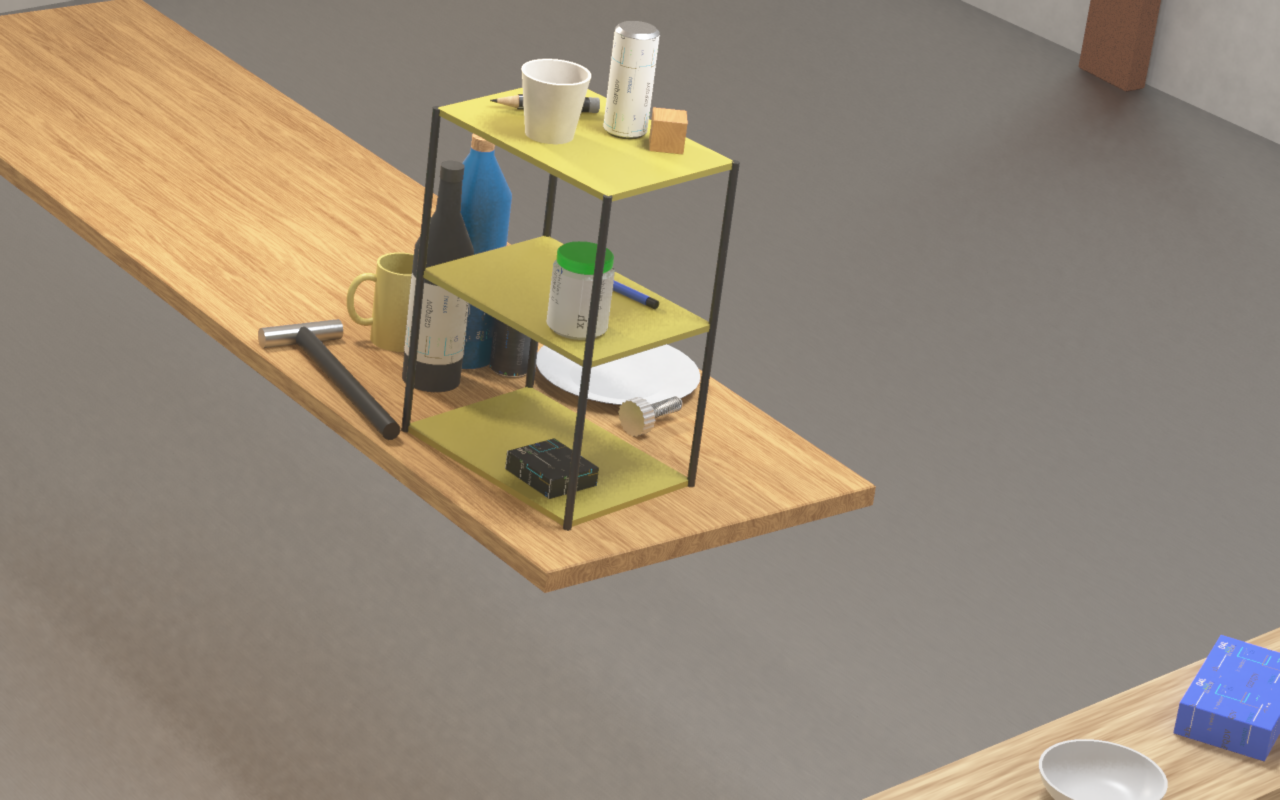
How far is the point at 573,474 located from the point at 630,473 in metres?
0.182

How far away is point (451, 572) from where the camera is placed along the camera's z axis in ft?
17.951

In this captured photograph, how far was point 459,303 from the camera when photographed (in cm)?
458.2

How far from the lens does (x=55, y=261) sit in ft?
20.691

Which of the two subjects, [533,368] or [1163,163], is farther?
[1163,163]

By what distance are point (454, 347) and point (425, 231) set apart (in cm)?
25.7

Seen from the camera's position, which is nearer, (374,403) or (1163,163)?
(374,403)

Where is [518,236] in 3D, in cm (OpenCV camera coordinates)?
(-22.4, -30.2, 664.0)

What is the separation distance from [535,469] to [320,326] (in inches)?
18.37

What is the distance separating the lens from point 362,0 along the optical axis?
766.3 cm

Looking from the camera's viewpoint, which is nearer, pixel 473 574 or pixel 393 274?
pixel 393 274

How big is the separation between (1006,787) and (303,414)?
2460mm

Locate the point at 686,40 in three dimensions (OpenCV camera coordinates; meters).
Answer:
(0.099, -0.767, 7.675)

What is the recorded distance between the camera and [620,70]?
4272mm

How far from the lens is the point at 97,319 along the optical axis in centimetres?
611.7

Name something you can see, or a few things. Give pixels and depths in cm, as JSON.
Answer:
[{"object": "mug", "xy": [386, 300], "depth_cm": 469.4}, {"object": "hammer", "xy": [331, 366], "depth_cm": 460.8}]

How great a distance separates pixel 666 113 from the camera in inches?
168.86

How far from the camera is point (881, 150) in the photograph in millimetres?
7237
